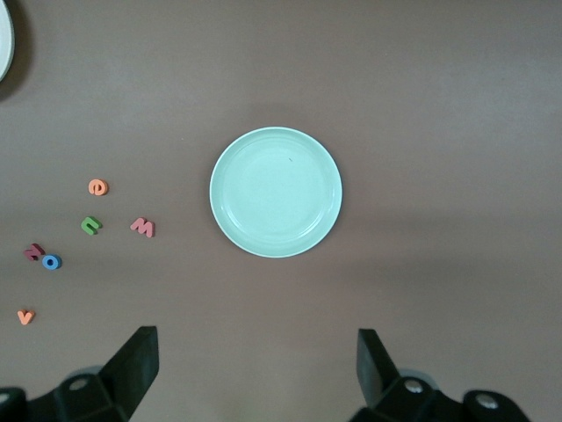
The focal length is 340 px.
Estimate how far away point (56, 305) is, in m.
0.575
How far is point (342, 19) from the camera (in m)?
0.485
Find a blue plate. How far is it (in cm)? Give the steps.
Location: (276, 180)
Edges: (210, 192), (342, 192)
Span in pixels = 342 − 210 = 132 px
Real span ≈ 19.8 cm
Distance from the camera = focal length × real span ÷ span in pixels = 340 × 19.8 ÷ 132 = 51.0 cm
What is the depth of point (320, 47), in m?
0.492
